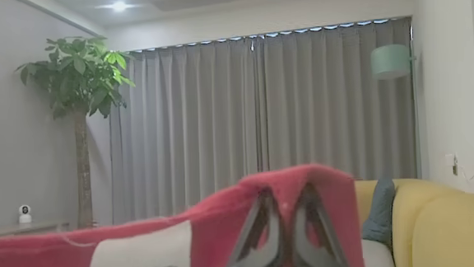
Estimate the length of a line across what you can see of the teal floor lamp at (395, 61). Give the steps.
Physical size: about 30.6 cm
Endpoints: (371, 63), (411, 60)
Size in pixels = sqrt((411 - 371)^2 + (63 - 60)^2) = 40 px
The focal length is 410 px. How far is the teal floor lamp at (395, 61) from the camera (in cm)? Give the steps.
Depth = focal length * physical size / size in pixels = 410 * 30.6 / 40 = 313.6 cm
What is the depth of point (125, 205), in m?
4.178
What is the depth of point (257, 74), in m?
3.923
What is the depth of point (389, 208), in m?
2.283
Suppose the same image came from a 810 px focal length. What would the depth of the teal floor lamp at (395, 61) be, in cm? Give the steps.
Depth = focal length * physical size / size in pixels = 810 * 30.6 / 40 = 619.6 cm
